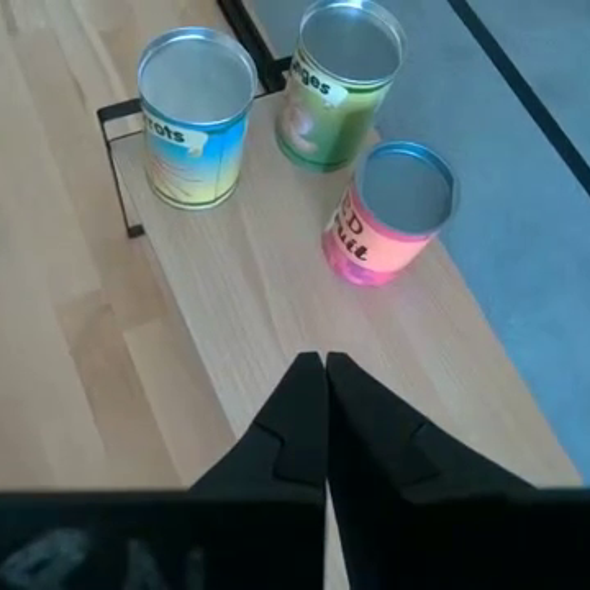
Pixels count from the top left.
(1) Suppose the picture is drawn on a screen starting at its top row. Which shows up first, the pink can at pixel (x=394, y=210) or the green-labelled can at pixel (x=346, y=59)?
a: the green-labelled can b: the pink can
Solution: a
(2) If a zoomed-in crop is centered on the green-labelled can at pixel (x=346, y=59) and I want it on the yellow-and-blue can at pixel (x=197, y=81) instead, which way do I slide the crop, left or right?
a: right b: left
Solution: b
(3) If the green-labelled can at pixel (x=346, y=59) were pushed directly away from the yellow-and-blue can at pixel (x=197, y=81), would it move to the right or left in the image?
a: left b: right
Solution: b
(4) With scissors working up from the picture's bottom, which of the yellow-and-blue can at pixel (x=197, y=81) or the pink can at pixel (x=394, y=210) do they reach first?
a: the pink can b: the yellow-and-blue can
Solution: a
